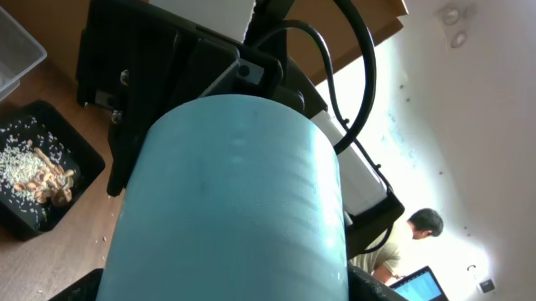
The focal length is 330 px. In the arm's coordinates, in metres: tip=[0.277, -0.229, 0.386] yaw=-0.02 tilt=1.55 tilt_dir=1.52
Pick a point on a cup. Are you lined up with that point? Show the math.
Cup: pixel (228, 210)
Where the gripper would land if lowered straight down: (225, 285)
Error right in the image ≈ -0.024 m
Error up in the image ≈ -0.004 m
Image right, in the arm's axes = (cos(yaw), sin(yaw)) = (cos(-0.02), sin(-0.02)) = (1.000, -0.020)
Image up, in the arm's axes = (-sin(yaw), cos(yaw)) = (0.020, 1.000)
Move = error right × image right + error up × image up = -0.024 × (1.000, -0.020) + (-0.004) × (0.020, 1.000) = (-0.024, -0.004) m
Goal = tip + move = (0.277, -0.229) + (-0.024, -0.004) = (0.253, -0.233) m
Length of the move = √((-0.024)² + (-0.004)²) = 0.024 m
Lined up (within 0.02 m)? 0.024 ≥ 0.02, so no
